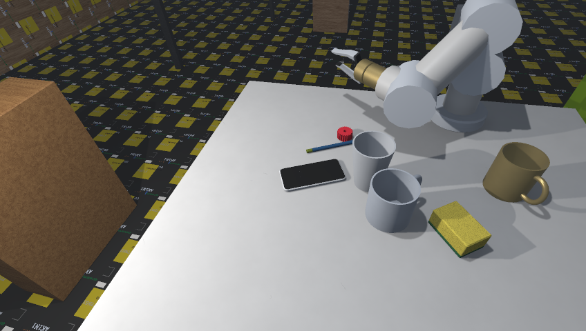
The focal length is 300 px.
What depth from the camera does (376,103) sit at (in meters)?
0.894

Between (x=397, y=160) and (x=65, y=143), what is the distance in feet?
3.954

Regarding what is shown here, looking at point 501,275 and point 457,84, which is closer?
point 501,275

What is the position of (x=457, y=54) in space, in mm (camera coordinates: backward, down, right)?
(-628, -230, 338)

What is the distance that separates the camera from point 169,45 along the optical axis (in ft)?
8.304

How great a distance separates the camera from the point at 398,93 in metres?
0.630

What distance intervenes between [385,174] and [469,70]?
0.327 meters

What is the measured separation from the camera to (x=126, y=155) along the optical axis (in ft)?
6.216

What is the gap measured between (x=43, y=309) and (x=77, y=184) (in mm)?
529

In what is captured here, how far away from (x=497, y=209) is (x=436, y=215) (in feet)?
0.498

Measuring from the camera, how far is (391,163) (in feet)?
2.349

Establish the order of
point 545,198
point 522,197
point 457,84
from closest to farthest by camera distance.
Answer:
point 545,198 → point 522,197 → point 457,84

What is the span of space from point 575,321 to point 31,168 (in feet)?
4.856

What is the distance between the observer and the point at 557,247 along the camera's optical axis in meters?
0.546

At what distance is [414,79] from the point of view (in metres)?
0.625

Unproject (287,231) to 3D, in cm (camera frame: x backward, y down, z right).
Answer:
(-59.9, 13.0, -1.0)

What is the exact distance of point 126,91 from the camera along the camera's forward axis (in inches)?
96.75

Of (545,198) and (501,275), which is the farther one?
(545,198)

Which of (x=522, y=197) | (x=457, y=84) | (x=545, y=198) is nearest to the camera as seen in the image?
(x=545, y=198)

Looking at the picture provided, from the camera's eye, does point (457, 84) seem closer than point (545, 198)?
No

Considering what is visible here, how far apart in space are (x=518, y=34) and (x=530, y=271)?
1.481 ft

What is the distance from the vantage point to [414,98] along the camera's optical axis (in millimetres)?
625

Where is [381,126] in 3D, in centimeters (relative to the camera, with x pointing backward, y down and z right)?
(-81.7, -10.5, 23.8)
